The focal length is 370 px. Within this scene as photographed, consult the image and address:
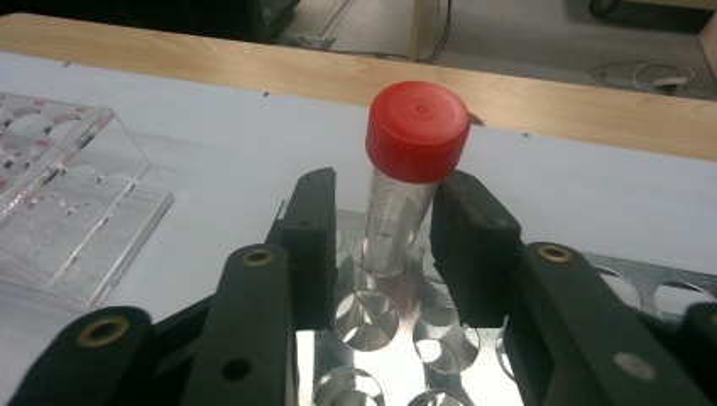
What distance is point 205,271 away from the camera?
0.204 meters

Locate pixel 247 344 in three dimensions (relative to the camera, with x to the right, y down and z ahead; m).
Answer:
(-0.016, 0.020, 0.052)

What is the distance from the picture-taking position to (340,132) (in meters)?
0.269

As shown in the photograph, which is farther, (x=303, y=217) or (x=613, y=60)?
(x=613, y=60)

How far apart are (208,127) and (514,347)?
0.859ft

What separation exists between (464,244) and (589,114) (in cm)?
29.4

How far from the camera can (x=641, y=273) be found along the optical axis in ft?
0.529

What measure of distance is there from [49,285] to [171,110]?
0.539 ft

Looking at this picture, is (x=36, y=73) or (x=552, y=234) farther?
(x=36, y=73)

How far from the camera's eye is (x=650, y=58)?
61.65 inches

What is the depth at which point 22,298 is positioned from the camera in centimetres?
19.6

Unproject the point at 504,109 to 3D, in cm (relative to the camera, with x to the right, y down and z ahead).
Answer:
(12.5, -8.0, 31.3)

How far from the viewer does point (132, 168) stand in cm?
21.2

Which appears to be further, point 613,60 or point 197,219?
point 613,60

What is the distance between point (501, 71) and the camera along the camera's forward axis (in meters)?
1.521

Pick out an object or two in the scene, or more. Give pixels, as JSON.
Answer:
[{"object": "metal rack", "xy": [372, 323]}, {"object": "clear rack", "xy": [68, 210]}]

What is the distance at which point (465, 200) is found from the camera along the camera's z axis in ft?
0.278

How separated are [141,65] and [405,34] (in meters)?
1.558
